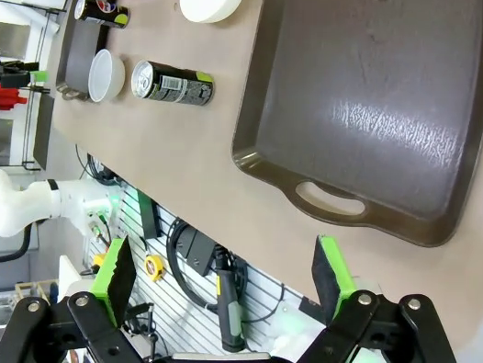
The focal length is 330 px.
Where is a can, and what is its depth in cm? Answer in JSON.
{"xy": [157, 82], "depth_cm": 42.4}
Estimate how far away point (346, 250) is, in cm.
34.3
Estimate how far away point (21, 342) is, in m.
0.072
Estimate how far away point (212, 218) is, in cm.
49.6
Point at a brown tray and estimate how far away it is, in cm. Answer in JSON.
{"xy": [367, 91], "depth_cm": 32.8}
